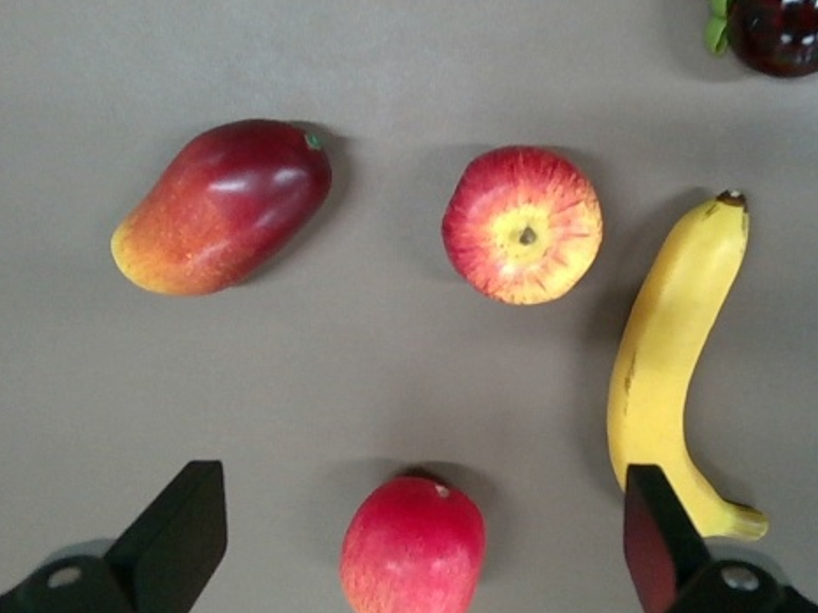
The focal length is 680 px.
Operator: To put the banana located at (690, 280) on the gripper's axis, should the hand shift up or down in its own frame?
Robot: up
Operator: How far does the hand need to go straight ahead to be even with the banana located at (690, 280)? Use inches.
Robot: 6.3 inches
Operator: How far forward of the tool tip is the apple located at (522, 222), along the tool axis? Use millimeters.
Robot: 138 millimeters
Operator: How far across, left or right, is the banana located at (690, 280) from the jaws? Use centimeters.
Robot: right: 11.5 centimeters
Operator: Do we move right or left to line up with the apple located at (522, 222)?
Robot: right
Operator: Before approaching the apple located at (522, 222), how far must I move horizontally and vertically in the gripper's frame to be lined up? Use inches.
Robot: right: 1.3 inches, then up: 2.3 inches
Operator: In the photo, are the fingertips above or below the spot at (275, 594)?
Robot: above
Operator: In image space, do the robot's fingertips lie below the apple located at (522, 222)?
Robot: yes
